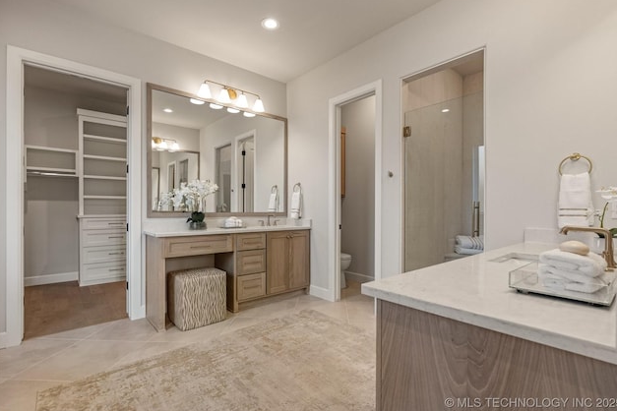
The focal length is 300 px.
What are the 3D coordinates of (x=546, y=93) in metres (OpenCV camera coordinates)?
(1.51, -0.71, 1.91)

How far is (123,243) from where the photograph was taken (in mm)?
4370

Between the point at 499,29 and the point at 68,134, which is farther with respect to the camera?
the point at 68,134

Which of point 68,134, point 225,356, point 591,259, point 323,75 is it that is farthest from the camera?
point 68,134

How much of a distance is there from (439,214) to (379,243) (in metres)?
0.92

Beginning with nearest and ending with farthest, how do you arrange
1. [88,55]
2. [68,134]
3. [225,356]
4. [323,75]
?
[225,356], [88,55], [323,75], [68,134]

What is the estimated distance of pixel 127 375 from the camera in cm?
187

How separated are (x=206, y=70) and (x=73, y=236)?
3.10 m

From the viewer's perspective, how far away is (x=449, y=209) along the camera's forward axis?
3.47 metres

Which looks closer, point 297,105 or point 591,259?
point 591,259

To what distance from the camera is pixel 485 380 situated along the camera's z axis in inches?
27.5

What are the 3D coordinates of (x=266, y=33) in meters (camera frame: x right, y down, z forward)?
(-0.41, -1.66, 2.93)

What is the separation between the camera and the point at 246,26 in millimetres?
2799

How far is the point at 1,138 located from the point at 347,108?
3.74 meters

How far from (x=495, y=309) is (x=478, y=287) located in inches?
7.7

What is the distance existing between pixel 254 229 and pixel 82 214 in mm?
2642

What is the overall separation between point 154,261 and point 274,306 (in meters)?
1.29

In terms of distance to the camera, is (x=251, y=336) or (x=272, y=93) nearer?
(x=251, y=336)

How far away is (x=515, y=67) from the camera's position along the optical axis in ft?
6.71

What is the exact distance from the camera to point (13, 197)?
2.29m

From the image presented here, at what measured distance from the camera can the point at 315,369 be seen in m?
1.95

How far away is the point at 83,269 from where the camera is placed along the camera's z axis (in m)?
4.06

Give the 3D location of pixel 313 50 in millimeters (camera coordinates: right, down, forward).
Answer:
(54, -1661, 3247)
